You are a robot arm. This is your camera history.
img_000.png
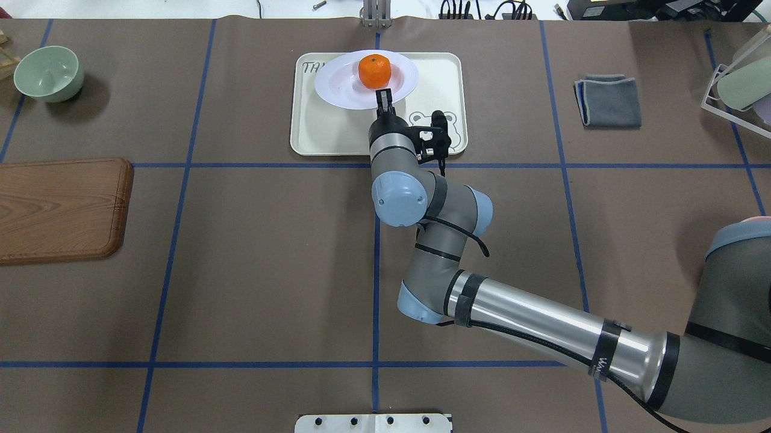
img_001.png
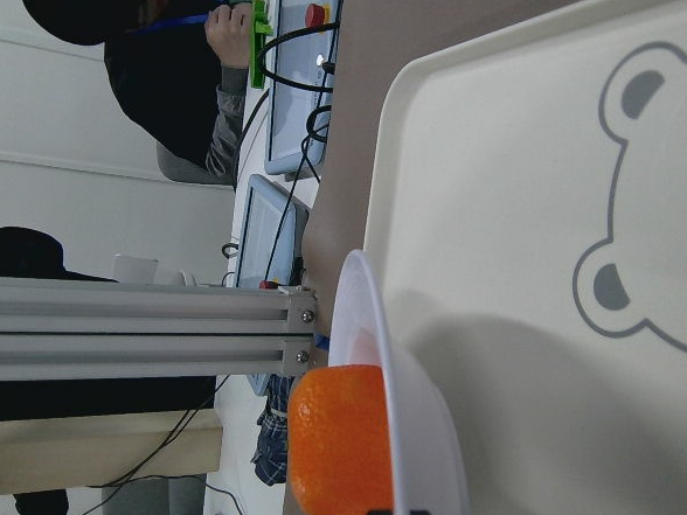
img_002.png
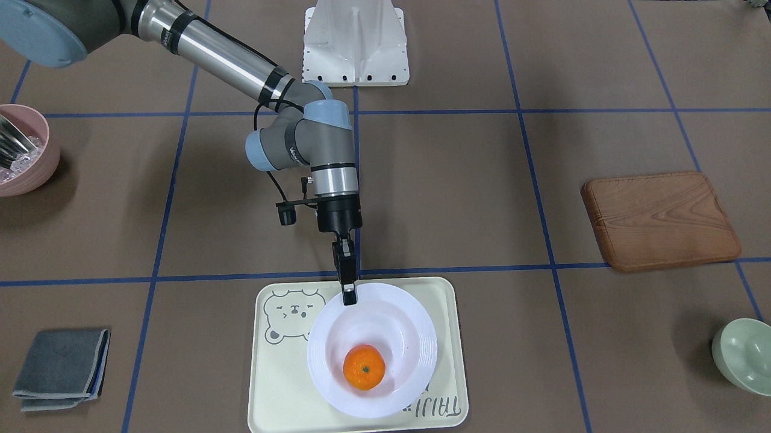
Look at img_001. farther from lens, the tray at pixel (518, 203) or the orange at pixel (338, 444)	The tray
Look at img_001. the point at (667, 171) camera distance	7 inches
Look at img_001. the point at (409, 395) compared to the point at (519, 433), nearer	The point at (409, 395)
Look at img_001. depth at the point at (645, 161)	7 inches
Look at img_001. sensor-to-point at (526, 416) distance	9 inches
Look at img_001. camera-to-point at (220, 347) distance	16 inches
